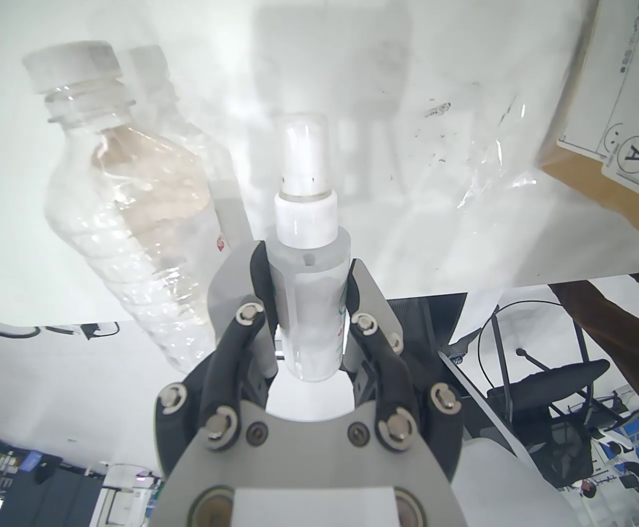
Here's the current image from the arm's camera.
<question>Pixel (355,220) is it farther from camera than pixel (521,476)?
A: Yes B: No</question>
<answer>B</answer>
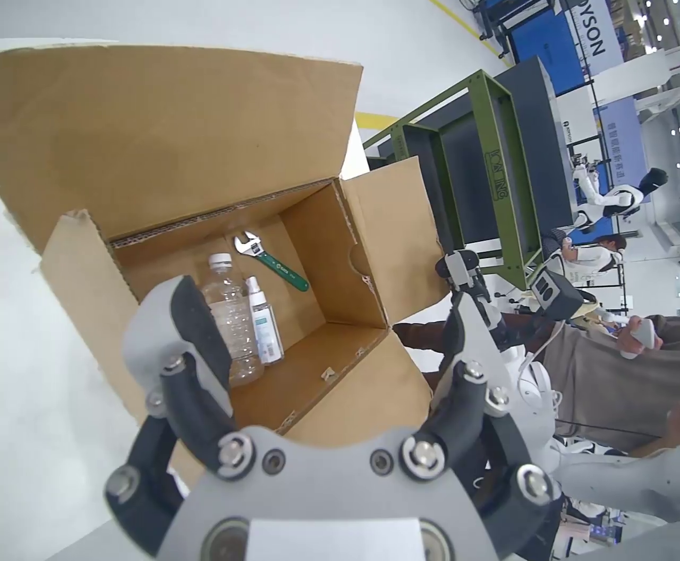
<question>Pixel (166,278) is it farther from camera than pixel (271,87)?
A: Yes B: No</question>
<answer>A</answer>
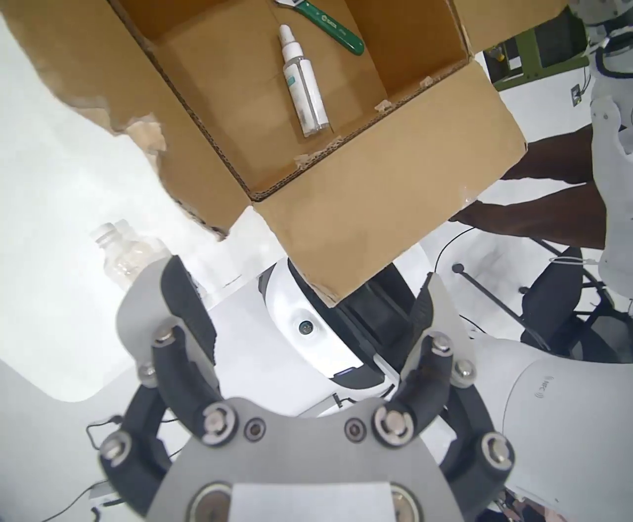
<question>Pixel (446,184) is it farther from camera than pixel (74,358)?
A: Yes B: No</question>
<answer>B</answer>
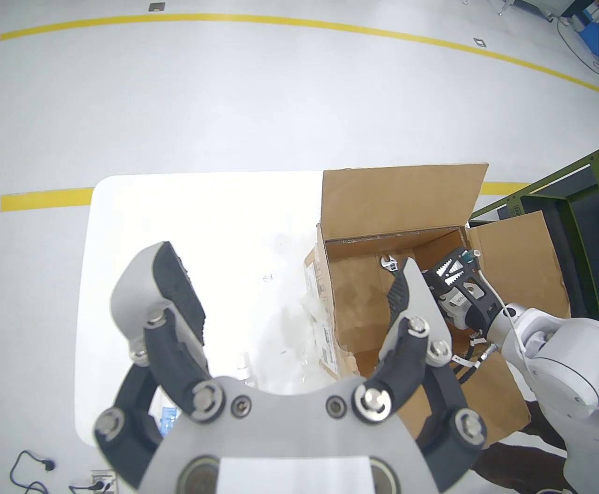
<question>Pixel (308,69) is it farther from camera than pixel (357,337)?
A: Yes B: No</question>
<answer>A</answer>
